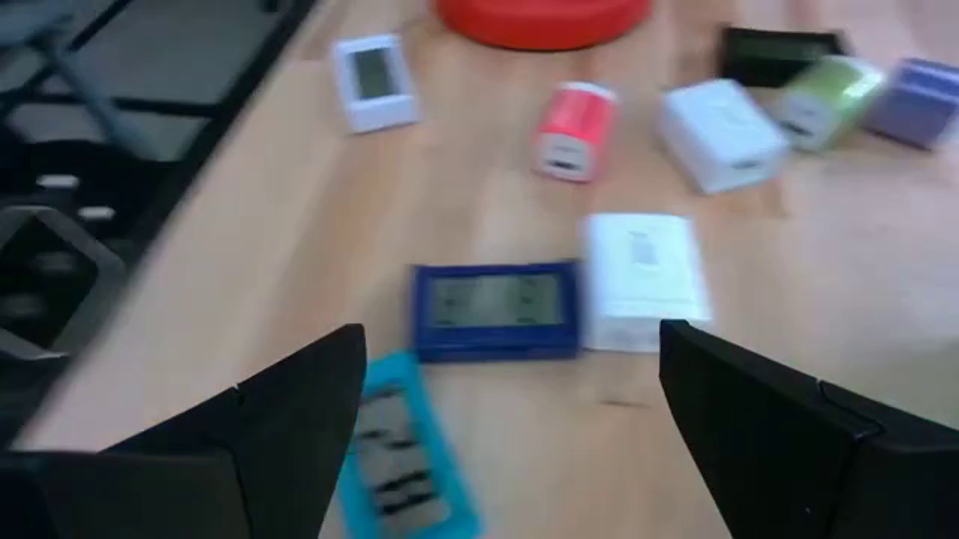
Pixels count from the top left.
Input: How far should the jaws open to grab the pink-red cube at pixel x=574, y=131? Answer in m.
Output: About 0.030 m
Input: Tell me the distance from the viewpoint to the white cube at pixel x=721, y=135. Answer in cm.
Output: About 20.8 cm
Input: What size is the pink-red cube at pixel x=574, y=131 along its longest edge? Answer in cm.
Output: About 4.4 cm
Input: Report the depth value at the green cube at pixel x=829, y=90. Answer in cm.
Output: About 21.5 cm
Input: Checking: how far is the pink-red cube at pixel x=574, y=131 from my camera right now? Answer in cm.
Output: About 20.7 cm
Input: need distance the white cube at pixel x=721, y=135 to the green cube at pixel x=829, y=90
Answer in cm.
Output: About 5.7 cm
